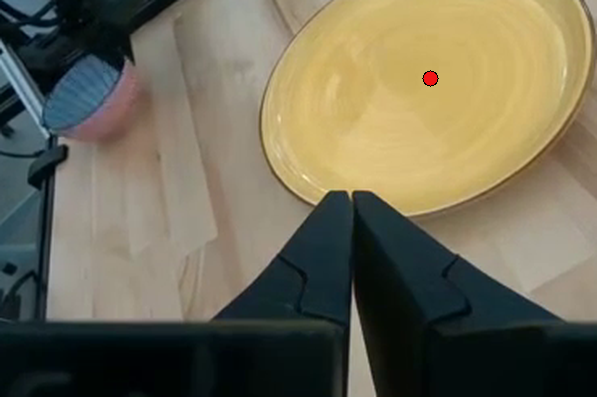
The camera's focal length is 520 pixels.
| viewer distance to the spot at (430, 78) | 420 mm |
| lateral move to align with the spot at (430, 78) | Right: 89 mm |
